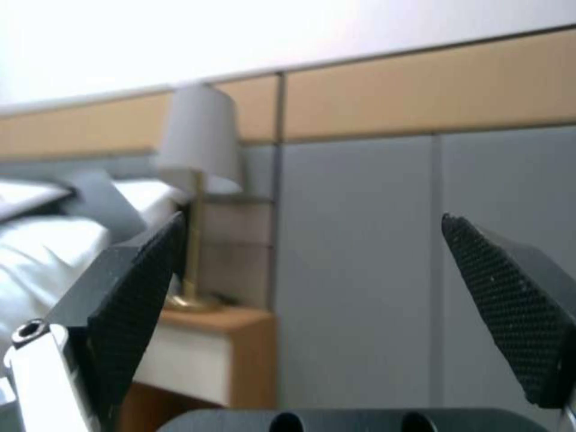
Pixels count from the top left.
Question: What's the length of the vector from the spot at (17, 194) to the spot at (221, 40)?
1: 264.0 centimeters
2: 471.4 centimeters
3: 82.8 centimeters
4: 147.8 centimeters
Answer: 3: 82.8 centimeters

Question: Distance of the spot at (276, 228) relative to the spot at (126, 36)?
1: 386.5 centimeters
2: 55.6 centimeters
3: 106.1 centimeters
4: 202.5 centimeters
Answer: 3: 106.1 centimeters

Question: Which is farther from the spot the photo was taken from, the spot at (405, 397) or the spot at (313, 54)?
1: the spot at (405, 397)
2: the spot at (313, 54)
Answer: 2: the spot at (313, 54)

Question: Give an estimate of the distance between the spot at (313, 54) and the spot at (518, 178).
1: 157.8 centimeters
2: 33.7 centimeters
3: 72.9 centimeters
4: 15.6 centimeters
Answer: 3: 72.9 centimeters

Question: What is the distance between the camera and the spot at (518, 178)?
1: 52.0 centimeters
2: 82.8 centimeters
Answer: 2: 82.8 centimeters

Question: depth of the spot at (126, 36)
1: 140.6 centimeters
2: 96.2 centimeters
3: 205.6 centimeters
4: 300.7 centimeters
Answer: 1: 140.6 centimeters

